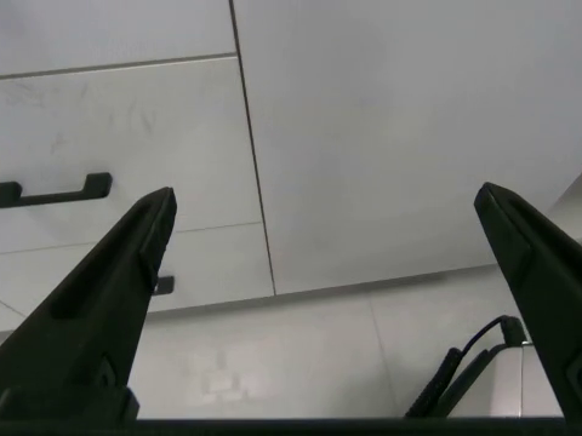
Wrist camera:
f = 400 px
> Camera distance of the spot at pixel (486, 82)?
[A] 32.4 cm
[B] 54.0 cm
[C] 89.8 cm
[A] 32.4 cm
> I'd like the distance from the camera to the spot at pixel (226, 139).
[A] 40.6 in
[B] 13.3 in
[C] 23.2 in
[B] 13.3 in
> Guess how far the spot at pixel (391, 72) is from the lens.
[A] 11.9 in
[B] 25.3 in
[A] 11.9 in
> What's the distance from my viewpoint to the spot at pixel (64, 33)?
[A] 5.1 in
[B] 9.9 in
[B] 9.9 in
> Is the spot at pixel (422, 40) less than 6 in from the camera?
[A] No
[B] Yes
[A] No
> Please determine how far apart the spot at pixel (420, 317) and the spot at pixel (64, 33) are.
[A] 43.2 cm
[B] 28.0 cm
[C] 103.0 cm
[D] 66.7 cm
[D] 66.7 cm
